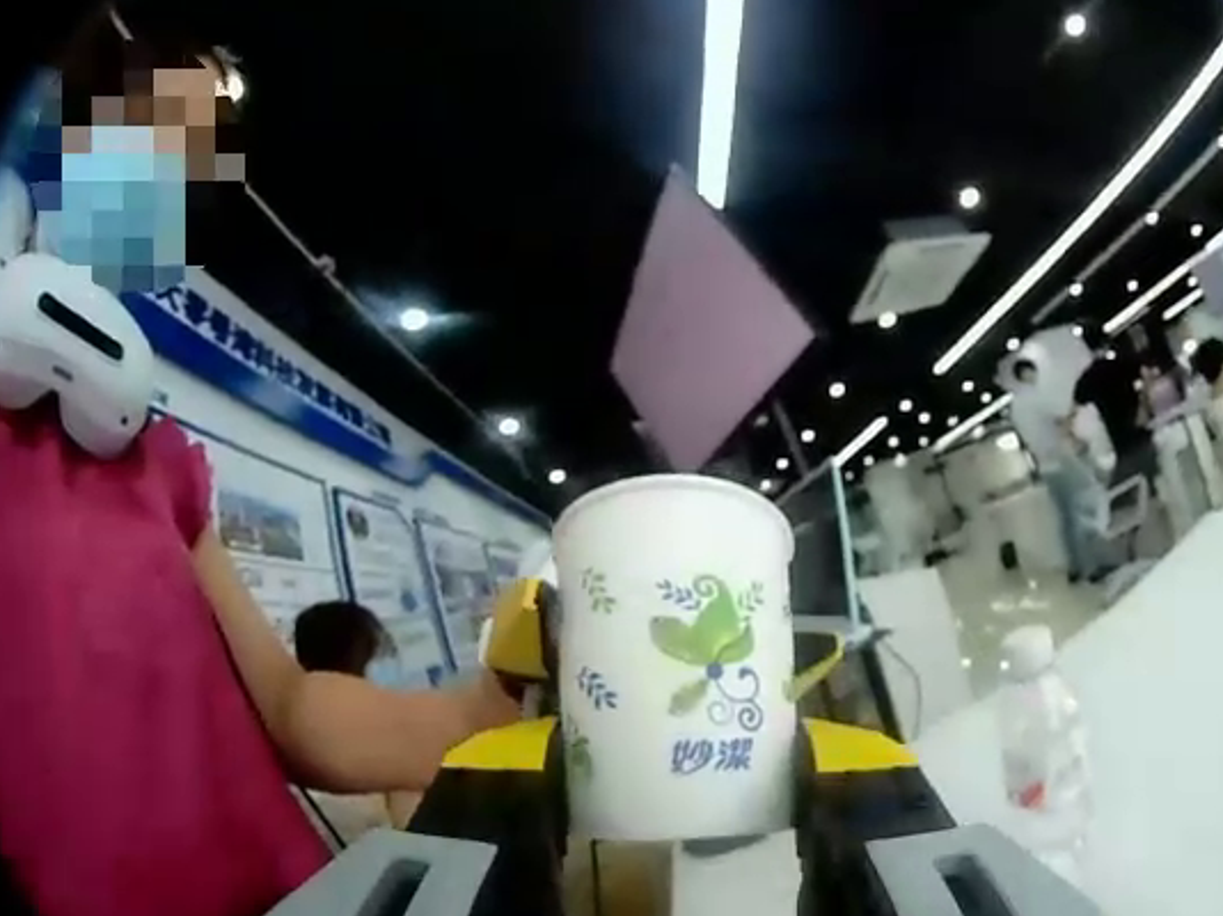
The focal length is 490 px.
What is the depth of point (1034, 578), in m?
3.466
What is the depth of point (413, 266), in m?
2.071
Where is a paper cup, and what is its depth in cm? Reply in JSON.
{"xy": [676, 658], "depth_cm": 9.6}
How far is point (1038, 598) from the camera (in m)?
2.880
